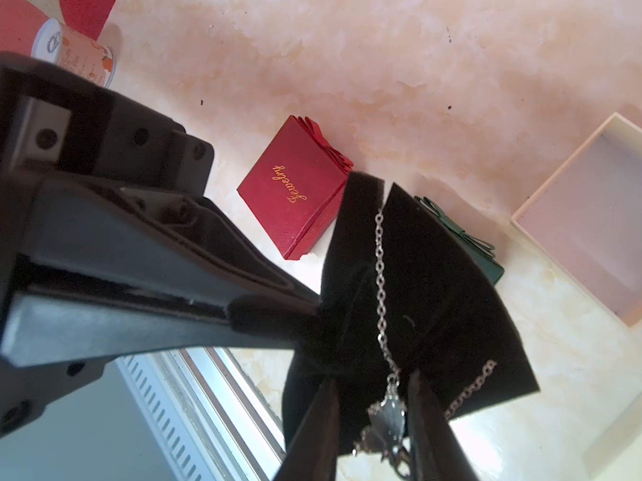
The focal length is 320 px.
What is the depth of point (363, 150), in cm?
28.7
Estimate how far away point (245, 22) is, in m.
0.37
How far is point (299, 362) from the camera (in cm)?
9.0
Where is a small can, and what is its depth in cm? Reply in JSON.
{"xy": [62, 47], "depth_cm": 41.0}
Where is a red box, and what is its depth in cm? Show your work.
Location: (293, 185)
Edge pixels: (266, 231), (329, 143)
Span in pixels = sqrt((329 - 266)^2 + (231 - 143)^2) = 108 px
Physical span: about 8.8 cm
Distance from the camera = focal length * physical span / span in pixels = 320 * 8.8 / 108 = 26.1 cm
